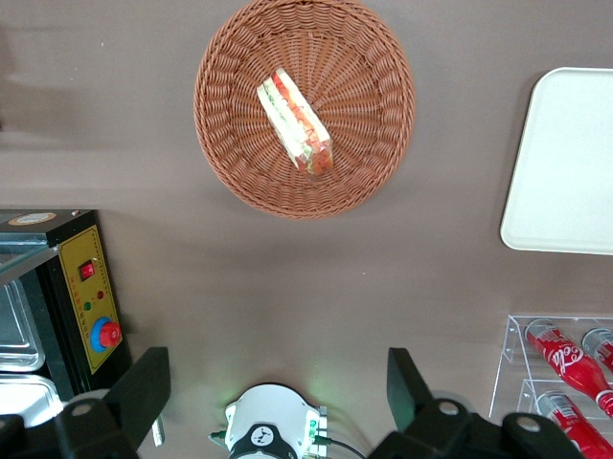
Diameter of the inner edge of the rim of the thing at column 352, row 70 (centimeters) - 27.4 cm
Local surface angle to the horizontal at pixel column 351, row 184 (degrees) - 57°
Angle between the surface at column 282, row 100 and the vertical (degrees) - 40°
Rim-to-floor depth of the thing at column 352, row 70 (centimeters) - 4.6 cm
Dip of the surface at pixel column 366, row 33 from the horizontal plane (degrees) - 60°
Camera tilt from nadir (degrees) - 20°
